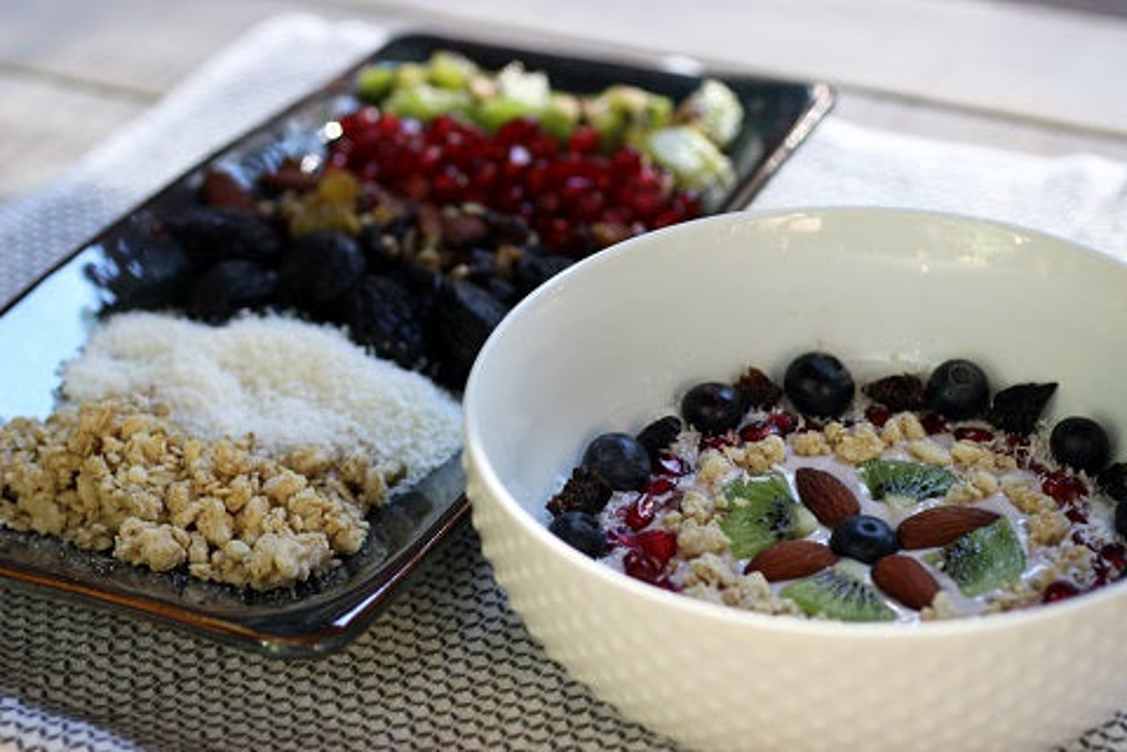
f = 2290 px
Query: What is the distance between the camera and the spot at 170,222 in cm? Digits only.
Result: 67.9
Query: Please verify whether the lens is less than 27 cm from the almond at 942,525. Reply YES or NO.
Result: NO
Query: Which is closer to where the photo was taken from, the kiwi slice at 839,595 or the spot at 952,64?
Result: kiwi slice at 839,595
